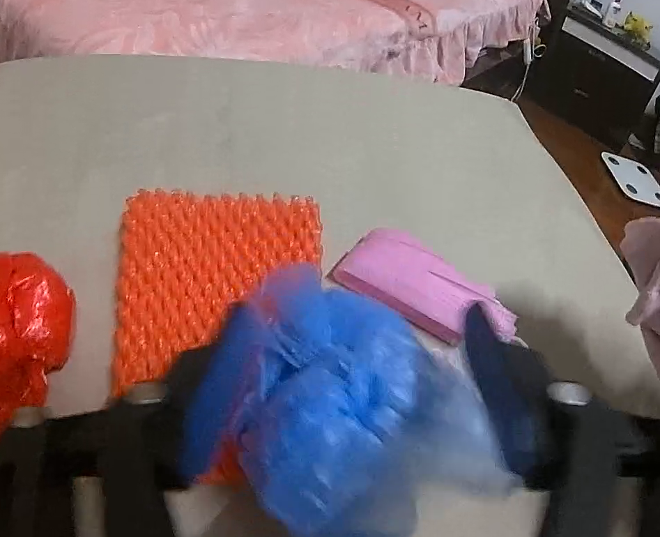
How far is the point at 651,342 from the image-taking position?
16.2 centimetres

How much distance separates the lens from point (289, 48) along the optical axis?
557 millimetres

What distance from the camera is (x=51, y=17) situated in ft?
1.64

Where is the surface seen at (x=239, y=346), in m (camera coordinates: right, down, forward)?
(-0.021, 0.019, 0.099)

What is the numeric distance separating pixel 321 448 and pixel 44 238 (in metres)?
0.20

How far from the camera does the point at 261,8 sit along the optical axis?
614 mm

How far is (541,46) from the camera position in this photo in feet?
4.83

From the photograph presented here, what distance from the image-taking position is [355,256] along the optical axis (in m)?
0.22

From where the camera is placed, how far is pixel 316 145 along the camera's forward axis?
0.981 ft

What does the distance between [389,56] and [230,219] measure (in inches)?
27.07

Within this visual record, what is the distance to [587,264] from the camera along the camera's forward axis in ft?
0.87

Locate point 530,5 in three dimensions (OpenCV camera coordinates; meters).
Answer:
(0.802, -1.034, 1.348)

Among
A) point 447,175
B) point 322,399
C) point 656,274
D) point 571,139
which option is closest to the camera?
point 322,399

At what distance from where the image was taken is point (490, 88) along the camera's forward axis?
4.394 ft

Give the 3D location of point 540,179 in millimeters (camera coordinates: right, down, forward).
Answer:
(177, -71, 326)

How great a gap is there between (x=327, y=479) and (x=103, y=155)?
0.26 meters

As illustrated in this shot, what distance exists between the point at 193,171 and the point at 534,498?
0.864ft

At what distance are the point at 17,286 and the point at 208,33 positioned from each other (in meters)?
0.50

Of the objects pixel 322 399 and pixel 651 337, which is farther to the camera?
pixel 651 337

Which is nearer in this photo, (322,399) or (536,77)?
(322,399)

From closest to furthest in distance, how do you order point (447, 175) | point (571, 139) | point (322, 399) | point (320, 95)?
1. point (322, 399)
2. point (447, 175)
3. point (320, 95)
4. point (571, 139)

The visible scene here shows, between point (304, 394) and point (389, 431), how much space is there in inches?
0.88

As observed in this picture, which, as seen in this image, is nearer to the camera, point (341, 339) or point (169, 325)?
point (341, 339)
